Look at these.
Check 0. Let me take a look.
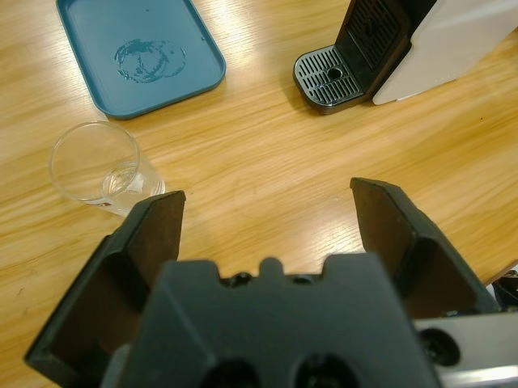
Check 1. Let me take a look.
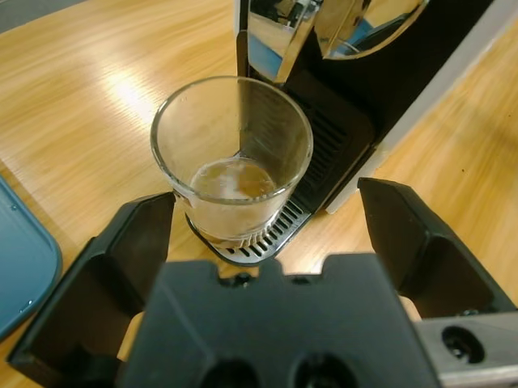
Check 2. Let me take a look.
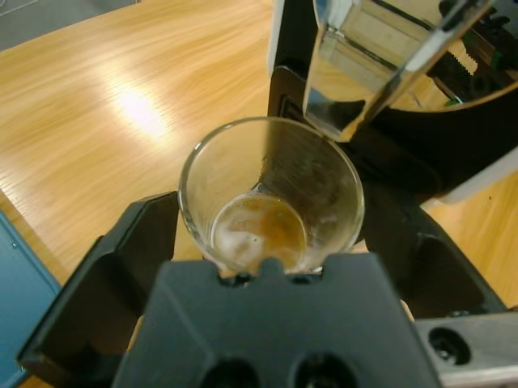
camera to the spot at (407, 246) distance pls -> Roughly 78 mm
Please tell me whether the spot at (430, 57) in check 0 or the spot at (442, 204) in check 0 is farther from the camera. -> The spot at (442, 204) in check 0
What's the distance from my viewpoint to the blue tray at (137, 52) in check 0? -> Roughly 316 mm
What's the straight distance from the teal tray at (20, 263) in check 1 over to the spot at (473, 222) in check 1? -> Roughly 392 mm
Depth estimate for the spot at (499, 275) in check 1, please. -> Roughly 219 mm
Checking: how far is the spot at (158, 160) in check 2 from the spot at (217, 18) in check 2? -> Roughly 250 mm
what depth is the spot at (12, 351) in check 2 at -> Roughly 138 mm
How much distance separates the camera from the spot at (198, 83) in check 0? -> Roughly 315 mm
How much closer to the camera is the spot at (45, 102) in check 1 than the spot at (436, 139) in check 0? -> 112 mm
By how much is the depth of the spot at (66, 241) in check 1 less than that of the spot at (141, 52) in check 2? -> 98 mm
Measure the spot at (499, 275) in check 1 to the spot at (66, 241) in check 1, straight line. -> Roughly 371 mm
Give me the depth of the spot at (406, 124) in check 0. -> Roughly 341 mm
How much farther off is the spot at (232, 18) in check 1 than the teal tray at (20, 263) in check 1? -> Roughly 162 mm
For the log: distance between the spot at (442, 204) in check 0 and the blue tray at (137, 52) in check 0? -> Roughly 452 mm
